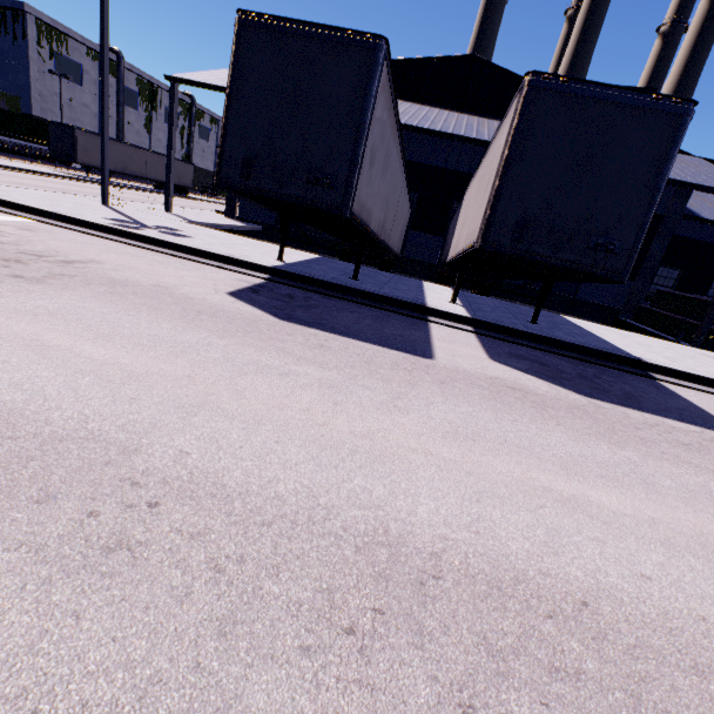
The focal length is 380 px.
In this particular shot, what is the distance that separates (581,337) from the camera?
9.58 meters

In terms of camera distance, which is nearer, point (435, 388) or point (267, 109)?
point (435, 388)

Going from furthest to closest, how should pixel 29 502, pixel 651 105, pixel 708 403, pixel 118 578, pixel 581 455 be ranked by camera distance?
pixel 708 403 > pixel 651 105 > pixel 581 455 > pixel 29 502 > pixel 118 578

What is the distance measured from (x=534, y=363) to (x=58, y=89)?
66.4 m

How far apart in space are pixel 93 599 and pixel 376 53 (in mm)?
7625

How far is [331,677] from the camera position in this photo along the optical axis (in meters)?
1.57

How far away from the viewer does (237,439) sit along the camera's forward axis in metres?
2.94

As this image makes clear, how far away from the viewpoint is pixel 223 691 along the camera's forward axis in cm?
145

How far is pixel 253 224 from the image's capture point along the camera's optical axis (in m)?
22.3

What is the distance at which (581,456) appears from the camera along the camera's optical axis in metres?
3.92

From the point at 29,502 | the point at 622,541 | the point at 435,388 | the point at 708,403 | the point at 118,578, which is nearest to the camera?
the point at 118,578

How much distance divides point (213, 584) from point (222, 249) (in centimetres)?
988

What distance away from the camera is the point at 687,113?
5.74 meters

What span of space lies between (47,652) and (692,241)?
33390 millimetres

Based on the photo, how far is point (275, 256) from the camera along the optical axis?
11.3 m

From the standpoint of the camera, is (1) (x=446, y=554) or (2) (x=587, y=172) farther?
(2) (x=587, y=172)

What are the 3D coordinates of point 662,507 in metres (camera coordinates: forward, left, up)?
(3.31, -2.72, -1.34)

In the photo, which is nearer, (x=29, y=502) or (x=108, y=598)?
(x=108, y=598)

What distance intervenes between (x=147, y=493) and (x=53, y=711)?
3.45ft

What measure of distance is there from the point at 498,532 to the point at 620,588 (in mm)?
757

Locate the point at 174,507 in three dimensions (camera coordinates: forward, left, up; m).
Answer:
(2.20, 1.06, -0.87)

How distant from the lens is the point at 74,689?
4.48 ft

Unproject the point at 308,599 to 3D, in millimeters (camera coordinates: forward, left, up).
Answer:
(1856, 238, -1188)
